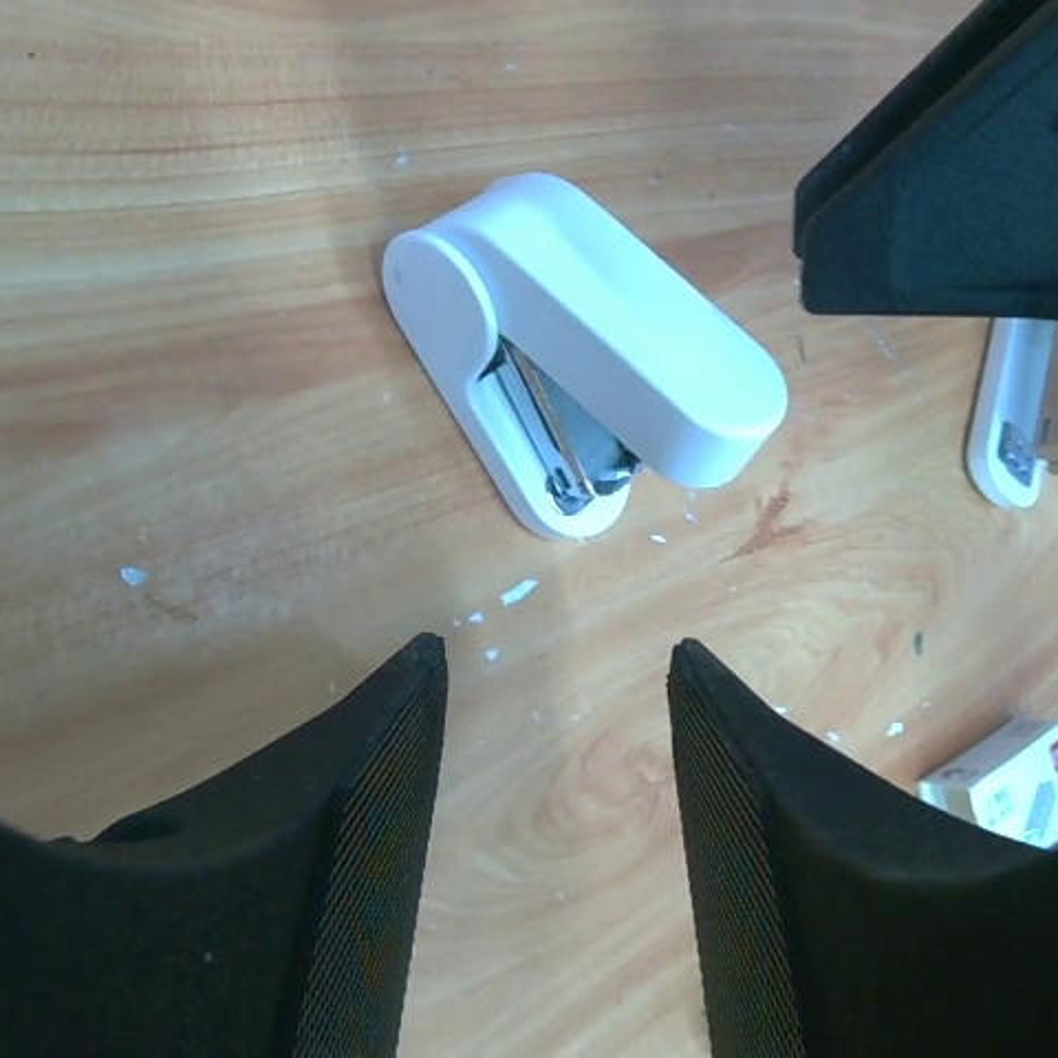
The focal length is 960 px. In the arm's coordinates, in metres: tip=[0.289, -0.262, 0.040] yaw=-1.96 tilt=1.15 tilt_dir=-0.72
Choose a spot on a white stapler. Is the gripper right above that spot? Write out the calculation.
White stapler: pixel (602, 380)
Where the gripper would land: (453, 660)
Error right in the picture ≈ 0.001 m
Error up in the picture ≈ 0.043 m
Picture right, in the arm's axes = (cos(yaw), sin(yaw)) = (cos(-1.96), sin(-1.96)) = (-0.379, -0.925)
Picture up, in the arm's axes = (-sin(yaw), cos(yaw)) = (0.925, -0.379)
Move = error right × picture right + error up × picture up = 0.001 × (-0.379, -0.925) + 0.043 × (0.925, -0.379) = (0.039, -0.017) m
Goal = tip + move = (0.289, -0.262) + (0.039, -0.017) = (0.328, -0.279) m
Distance to move = √(0.039² + (-0.017)²) = 0.043 m
Lined up (within 0.02 m)? 0.043 ≥ 0.02, so no
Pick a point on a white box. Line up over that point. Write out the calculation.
White box: pixel (1006, 787)
Where the gripper would land: (453, 660)
Error right in the picture ≈ 0.164 m
Error up in the picture ≈ -0.028 m
Picture right, in the arm's axes = (cos(yaw), sin(yaw)) = (cos(-1.96), sin(-1.96)) = (-0.379, -0.925)
Picture up, in the arm's axes = (-sin(yaw), cos(yaw)) = (0.925, -0.379)
Move = error right × picture right + error up × picture up = 0.164 × (-0.379, -0.925) + (-0.028) × (0.925, -0.379) = (-0.088, -0.141) m
Goal = tip + move = (0.289, -0.262) + (-0.088, -0.141) = (0.201, -0.403) m
Distance to move = √((-0.088)² + (-0.141)²) = 0.166 m
Lined up to begin with (within 0.02 m)? 0.166 ≥ 0.02, so no
